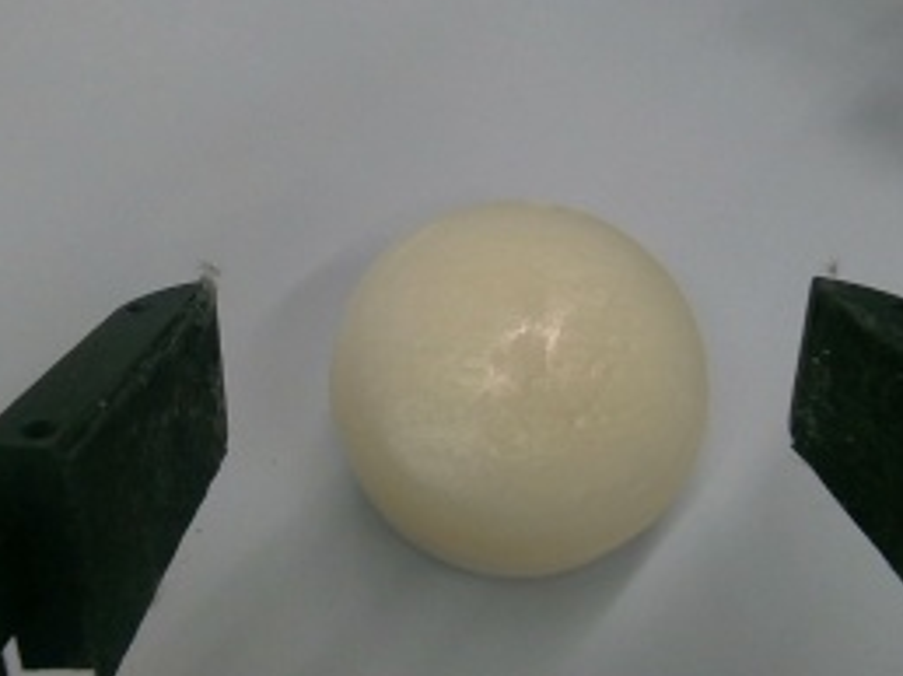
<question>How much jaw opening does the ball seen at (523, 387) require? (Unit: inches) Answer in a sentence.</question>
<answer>For the ball seen at (523, 387), the width is 2.5 in.</answer>
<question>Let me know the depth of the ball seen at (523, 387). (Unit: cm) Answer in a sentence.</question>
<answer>Looking through the camera, the ball seen at (523, 387) is about 12.2 cm away.</answer>
